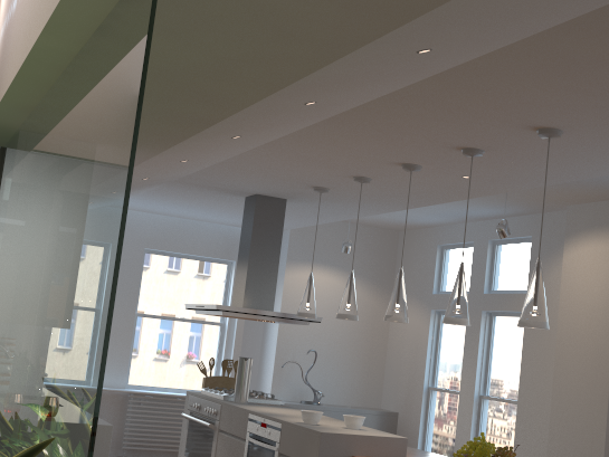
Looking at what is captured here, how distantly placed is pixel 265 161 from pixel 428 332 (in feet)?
13.4

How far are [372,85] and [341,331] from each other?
6.86 metres

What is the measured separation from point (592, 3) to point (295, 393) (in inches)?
312

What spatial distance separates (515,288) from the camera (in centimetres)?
897

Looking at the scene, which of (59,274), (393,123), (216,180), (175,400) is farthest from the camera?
(175,400)

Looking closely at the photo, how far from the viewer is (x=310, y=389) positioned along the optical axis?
1059 centimetres

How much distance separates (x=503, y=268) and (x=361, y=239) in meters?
2.13

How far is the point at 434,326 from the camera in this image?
1018 cm

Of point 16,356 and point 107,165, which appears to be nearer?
point 107,165

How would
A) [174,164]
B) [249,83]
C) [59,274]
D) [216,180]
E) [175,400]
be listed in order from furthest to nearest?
[175,400] → [216,180] → [174,164] → [249,83] → [59,274]

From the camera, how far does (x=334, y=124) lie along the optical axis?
5.34m

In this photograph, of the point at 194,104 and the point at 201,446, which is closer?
the point at 194,104

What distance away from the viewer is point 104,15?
10.1ft

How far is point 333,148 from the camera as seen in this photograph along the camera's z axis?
19.6ft

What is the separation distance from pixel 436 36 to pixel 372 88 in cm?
113

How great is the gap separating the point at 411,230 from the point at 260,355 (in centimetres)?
214

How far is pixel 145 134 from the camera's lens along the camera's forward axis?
4902 mm

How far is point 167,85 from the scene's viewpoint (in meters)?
3.86

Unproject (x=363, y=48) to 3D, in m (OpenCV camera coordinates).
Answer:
(0.19, -0.56, 3.10)

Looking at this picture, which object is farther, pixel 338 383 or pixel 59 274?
pixel 338 383

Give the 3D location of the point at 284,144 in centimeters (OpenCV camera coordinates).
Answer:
(-12, -51, 606)

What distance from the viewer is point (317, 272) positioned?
10.7 metres

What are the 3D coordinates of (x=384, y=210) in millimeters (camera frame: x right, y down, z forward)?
(681, -151, 8338)
